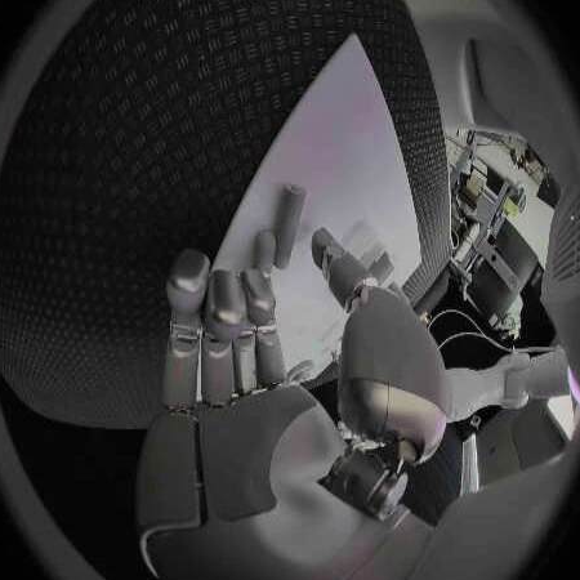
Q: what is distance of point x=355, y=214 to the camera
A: 152 mm
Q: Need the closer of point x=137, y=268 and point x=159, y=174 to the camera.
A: point x=159, y=174
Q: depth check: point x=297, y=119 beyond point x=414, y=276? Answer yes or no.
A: no
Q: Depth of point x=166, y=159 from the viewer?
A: 69 mm
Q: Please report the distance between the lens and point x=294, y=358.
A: 299 mm
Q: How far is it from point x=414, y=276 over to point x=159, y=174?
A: 489 mm
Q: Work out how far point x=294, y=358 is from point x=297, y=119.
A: 280 mm
